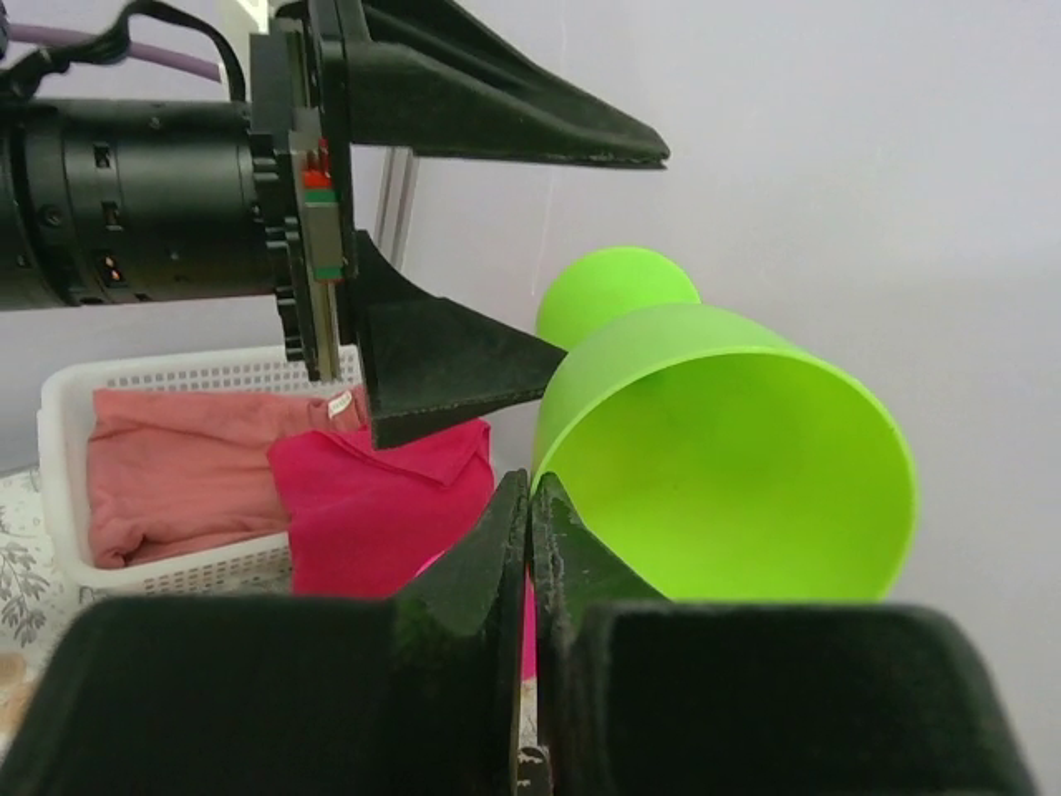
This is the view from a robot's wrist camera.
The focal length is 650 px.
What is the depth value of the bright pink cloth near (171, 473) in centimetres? 60.3 cm
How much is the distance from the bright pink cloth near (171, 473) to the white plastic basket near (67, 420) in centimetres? 9.6 cm
